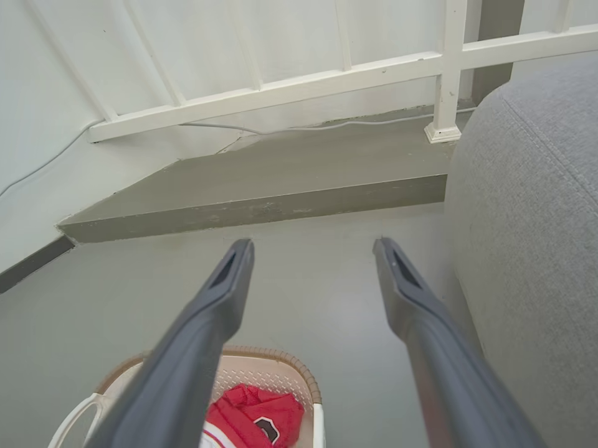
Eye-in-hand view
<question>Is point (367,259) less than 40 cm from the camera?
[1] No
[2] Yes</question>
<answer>1</answer>
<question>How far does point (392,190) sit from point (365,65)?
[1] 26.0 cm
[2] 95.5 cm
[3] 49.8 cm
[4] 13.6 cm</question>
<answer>1</answer>
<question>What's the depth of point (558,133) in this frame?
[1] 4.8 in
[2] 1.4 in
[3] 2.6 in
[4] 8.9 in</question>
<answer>4</answer>
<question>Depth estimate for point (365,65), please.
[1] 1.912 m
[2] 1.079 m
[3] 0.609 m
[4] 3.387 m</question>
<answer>3</answer>
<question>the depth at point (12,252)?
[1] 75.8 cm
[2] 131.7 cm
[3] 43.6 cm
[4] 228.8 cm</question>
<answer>1</answer>
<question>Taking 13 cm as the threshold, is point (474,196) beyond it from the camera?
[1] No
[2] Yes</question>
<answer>2</answer>
